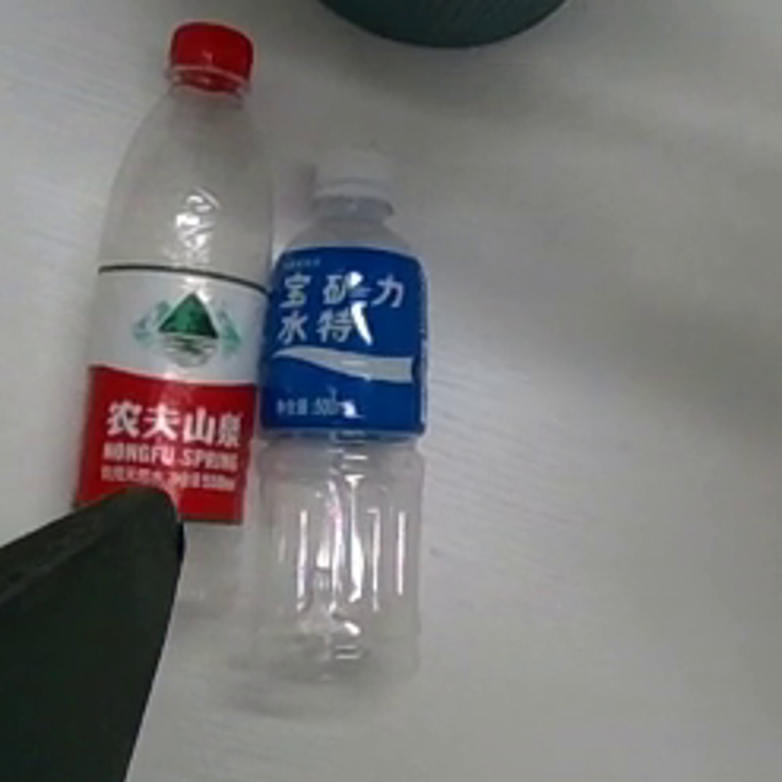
For someone behind the camera facing the same way, is the red-labelled bottle @ 185,254 on their left-hand side?
Answer: Yes
With x increasing rightward in the image, would sorting the list [the blue-labelled bottle @ 346,302, the red-labelled bottle @ 185,254] by descending x leave it unchanged?
Answer: Yes
